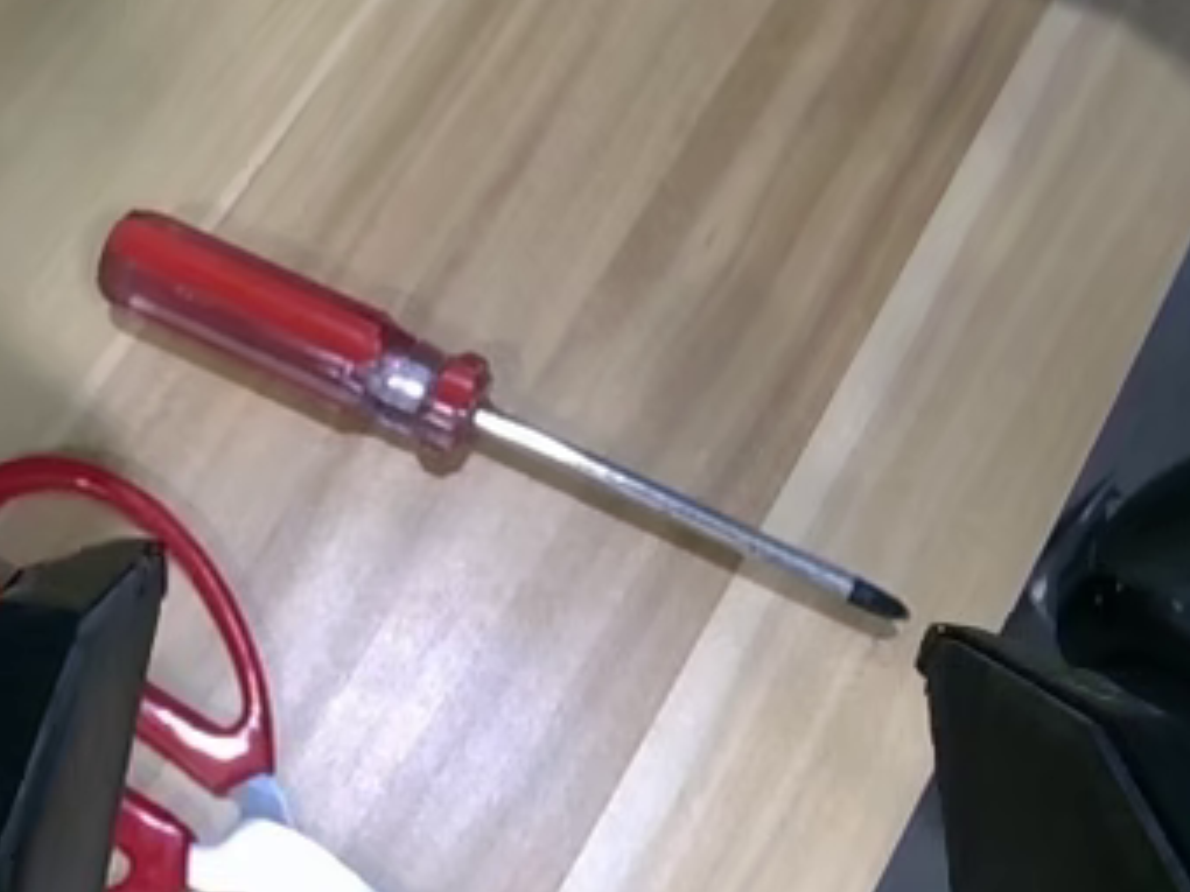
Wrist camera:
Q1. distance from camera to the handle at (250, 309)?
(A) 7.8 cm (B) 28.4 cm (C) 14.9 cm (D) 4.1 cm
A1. (B)

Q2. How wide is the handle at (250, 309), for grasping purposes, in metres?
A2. 0.020 m

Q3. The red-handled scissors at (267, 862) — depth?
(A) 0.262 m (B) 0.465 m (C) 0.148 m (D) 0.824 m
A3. (A)

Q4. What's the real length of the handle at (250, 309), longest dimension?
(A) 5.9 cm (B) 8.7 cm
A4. (B)

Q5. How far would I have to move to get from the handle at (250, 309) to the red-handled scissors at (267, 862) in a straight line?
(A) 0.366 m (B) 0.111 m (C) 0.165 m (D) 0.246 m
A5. (B)

